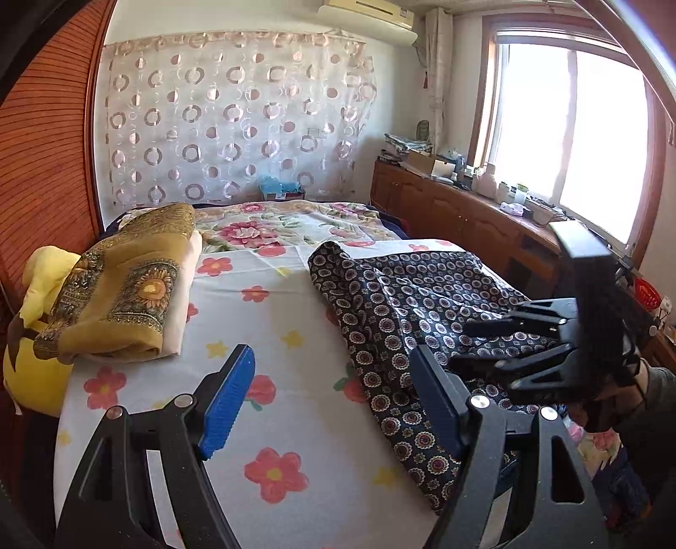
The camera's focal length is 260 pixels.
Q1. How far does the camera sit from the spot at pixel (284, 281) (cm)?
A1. Depth: 33cm.

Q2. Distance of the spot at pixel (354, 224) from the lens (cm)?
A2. About 127cm.

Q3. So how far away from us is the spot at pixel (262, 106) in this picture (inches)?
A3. It's 59in away.

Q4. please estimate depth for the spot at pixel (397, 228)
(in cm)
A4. Looks like 132cm.

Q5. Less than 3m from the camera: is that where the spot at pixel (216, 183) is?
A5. yes

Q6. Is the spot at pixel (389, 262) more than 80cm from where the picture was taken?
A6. no

